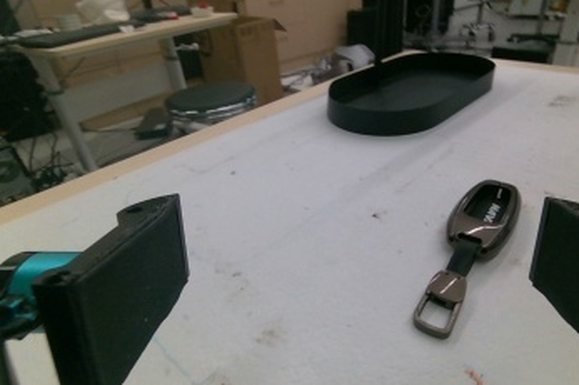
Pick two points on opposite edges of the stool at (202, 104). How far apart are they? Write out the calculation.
True size ≈ 29.1 cm
Edges: (170, 116), (253, 88)
Size in pixels = sqrt((253 - 170)^2 + (116 - 88)^2) = 88 px
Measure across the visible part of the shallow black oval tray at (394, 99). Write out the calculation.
True size ≈ 20.8 cm
Edges: (329, 94), (483, 94)
Size in pixels = 483 - 329 = 154 px
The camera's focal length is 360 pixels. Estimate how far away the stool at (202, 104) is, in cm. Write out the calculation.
Distance from the camera = focal length * true size / size in pixels = 360 * 29.1 / 88 = 119.0 cm
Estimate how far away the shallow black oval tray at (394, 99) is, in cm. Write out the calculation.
Distance from the camera = focal length * true size / size in pixels = 360 * 20.8 / 154 = 48.6 cm
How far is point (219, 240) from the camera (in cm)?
27.7
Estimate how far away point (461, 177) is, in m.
0.331
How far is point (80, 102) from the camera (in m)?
1.606
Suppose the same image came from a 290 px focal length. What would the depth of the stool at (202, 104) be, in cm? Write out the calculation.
Distance from the camera = focal length * true size / size in pixels = 290 * 29.1 / 88 = 95.9 cm
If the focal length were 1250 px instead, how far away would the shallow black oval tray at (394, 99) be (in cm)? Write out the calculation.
Distance from the camera = focal length * true size / size in pixels = 1250 * 20.8 / 154 = 168.8 cm
